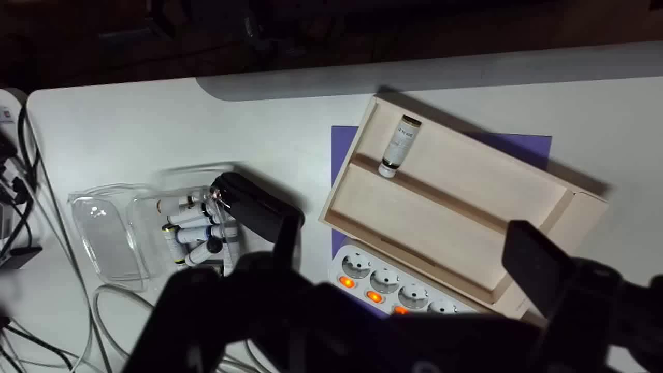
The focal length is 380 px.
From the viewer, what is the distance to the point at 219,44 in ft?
4.406

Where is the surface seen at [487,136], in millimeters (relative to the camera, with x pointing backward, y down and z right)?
(-447, -61, 181)

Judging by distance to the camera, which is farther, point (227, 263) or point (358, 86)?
point (227, 263)

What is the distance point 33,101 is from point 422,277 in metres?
0.630

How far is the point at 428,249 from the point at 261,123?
28.0 cm

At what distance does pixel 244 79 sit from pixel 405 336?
0.469 metres

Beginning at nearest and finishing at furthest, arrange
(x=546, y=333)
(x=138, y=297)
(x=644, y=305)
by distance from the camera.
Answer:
(x=546, y=333)
(x=644, y=305)
(x=138, y=297)

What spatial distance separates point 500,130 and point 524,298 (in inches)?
8.31

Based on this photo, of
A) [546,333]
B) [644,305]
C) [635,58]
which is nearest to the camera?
[546,333]

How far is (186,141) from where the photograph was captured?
542 millimetres

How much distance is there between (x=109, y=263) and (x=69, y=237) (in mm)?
87

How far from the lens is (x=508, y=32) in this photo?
111.5 centimetres

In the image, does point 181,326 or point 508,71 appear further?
point 508,71

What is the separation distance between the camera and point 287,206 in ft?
1.680

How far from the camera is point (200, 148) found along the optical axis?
1.772ft

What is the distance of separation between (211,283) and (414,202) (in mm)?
408

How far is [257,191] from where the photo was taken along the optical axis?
50.9 cm

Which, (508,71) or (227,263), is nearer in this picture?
(508,71)

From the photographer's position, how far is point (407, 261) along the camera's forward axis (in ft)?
1.641

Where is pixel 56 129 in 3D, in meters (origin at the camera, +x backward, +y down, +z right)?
(-0.587, -0.091, -0.427)

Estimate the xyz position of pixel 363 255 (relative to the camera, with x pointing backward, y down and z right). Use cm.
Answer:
(-49.6, 8.8, 3.9)

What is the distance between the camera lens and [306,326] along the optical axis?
3.54 inches

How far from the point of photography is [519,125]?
1.428ft
